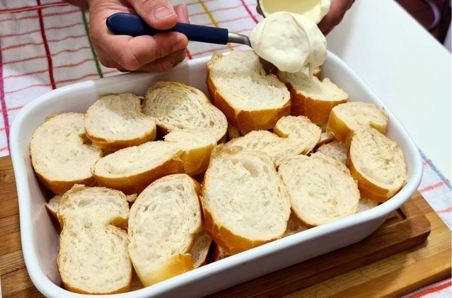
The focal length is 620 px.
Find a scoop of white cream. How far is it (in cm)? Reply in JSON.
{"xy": [289, 42], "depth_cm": 51.1}
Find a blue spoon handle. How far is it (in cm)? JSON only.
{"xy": [144, 29], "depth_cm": 49.5}
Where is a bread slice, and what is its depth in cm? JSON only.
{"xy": [166, 229], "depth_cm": 43.7}
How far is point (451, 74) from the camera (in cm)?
63.3
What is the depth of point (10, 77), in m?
0.623
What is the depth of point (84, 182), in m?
0.470
